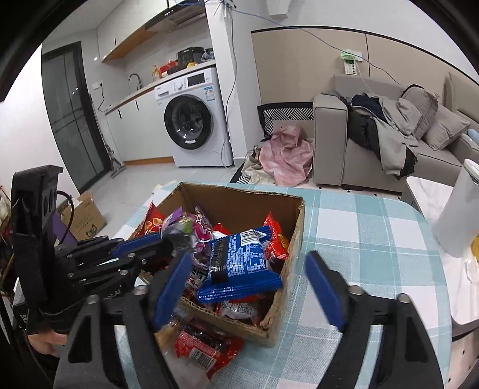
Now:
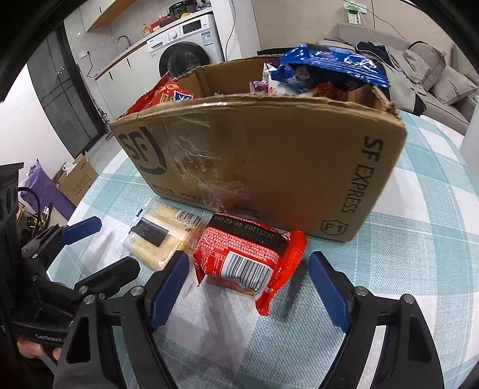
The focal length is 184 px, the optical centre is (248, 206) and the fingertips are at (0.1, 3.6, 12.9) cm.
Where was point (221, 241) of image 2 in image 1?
[188, 341]
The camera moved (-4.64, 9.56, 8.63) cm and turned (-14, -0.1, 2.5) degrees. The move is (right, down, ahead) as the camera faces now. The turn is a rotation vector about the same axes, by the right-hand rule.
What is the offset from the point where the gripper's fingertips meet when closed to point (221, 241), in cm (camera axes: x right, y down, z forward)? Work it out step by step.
Match in image 1: (188, 341)
Lens distortion: too large to triangulate
Depth ≈ 11.4 cm
Right of the camera = (x − centre x) × depth / focal length = (221 − 248) × 11.4 / 184 = -1.7 cm
Down from the camera = (y − centre y) × depth / focal length = (241 − 206) × 11.4 / 184 = 2.2 cm
From the fingertips = (right, down, depth) − fingertips = (-1.7, 2.2, 11.4) − (0.1, 3.6, 12.9) = (-1.8, -1.4, -1.5) cm
Between the fingers? maybe
